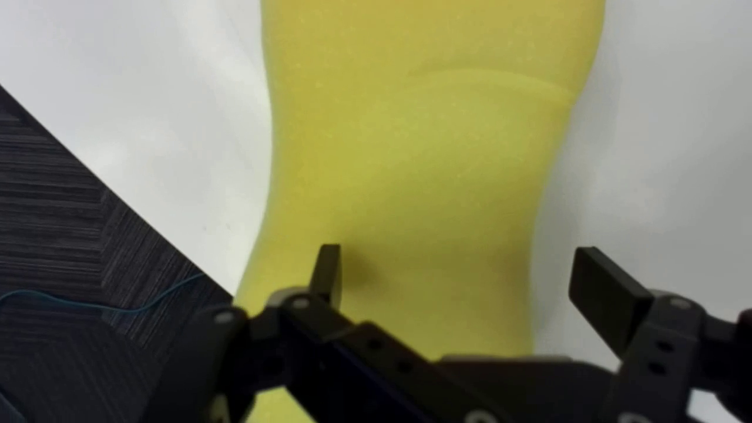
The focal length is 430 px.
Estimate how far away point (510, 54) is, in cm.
15.5
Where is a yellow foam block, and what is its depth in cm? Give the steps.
Location: (424, 87)
Edges: (273, 157), (544, 181)
Size in the image = sqrt((544 - 273)^2 + (181 - 157)^2) = 272 px
Actual size: about 10.8 cm
Depth = focal length * actual size / size in the image = 430 * 10.8 / 272 = 17.1 cm
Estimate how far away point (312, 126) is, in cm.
16.6
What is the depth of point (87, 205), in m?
1.061
